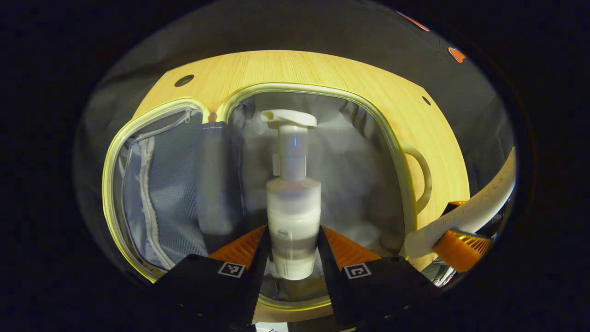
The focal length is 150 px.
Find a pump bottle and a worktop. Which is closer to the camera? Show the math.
Pump bottle: at (292, 207), depth ≈ 10.2 cm
Worktop: at (295, 69), depth ≈ 30.4 cm
Comparison: 10.2 < 30.4
Closer: pump bottle
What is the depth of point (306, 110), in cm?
20.9
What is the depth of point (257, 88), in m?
0.17
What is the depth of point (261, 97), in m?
0.18
